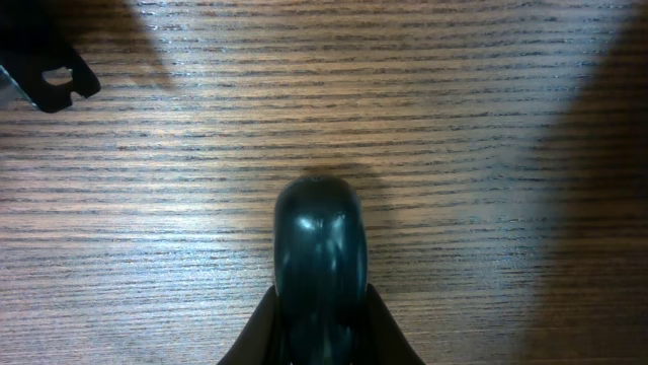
- Compute the depth of the spot at pixel (55, 284) in camera coordinates. Answer in a sentence.
- The camera sees the spot at pixel (55, 284) at a depth of 3.7 inches.
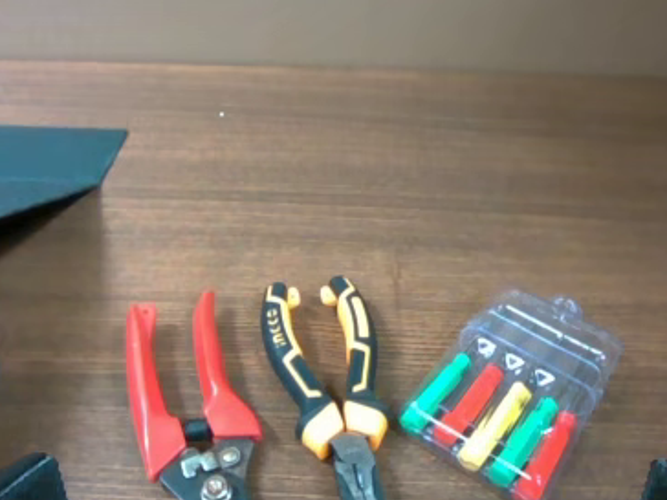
- Compute the depth of the spot at pixel (52, 359) in camera coordinates. Answer in a sentence.
- The camera sees the spot at pixel (52, 359) at a depth of 11.9 inches.
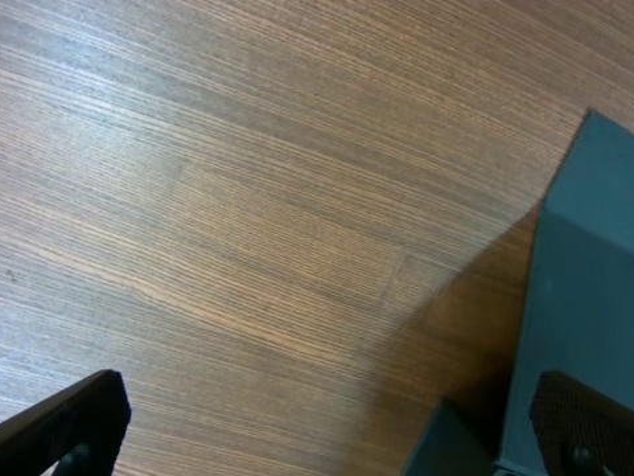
- Compute the depth of the spot at pixel (482, 238) in camera coordinates. Answer in a sentence.
- The camera sees the spot at pixel (482, 238) at a depth of 12.2 inches.
